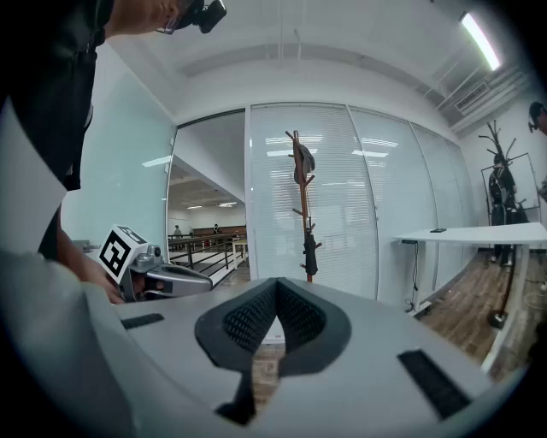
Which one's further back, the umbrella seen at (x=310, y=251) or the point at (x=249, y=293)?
That's the umbrella seen at (x=310, y=251).
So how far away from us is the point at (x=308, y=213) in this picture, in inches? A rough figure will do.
Depth: 39 in.
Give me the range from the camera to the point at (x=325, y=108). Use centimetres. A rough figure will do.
I'd estimate 108 cm.
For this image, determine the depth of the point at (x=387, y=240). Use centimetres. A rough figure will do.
92 cm from the camera.
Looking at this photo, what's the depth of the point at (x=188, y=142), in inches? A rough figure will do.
About 64 in.
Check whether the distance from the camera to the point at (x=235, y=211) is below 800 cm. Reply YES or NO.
YES
